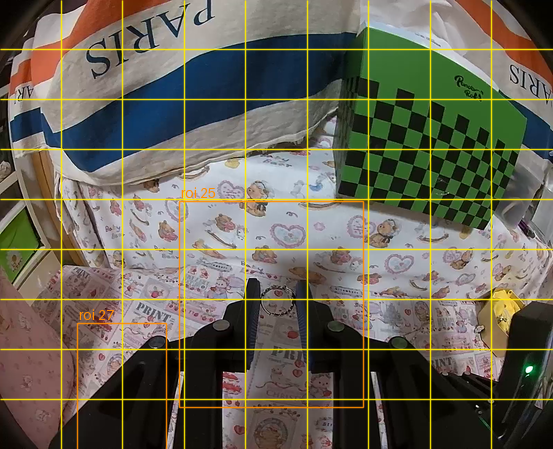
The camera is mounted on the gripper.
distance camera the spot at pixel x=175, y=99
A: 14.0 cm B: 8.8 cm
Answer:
A: 14.0 cm
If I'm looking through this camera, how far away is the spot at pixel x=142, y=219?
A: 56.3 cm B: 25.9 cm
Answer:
B: 25.9 cm
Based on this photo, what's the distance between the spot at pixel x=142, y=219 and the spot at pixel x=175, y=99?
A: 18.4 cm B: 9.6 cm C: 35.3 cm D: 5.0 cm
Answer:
A: 18.4 cm
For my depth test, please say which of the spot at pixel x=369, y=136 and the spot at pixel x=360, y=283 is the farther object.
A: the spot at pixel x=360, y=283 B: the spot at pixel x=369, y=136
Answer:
A: the spot at pixel x=360, y=283
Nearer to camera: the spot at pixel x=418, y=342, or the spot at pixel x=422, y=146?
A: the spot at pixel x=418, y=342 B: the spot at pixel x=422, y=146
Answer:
B: the spot at pixel x=422, y=146
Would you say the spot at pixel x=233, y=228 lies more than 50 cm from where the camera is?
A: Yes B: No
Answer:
B: No
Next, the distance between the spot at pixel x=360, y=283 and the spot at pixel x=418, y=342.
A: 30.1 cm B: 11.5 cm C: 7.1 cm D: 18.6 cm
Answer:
B: 11.5 cm
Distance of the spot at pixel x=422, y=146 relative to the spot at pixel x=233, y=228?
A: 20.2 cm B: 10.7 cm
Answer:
A: 20.2 cm
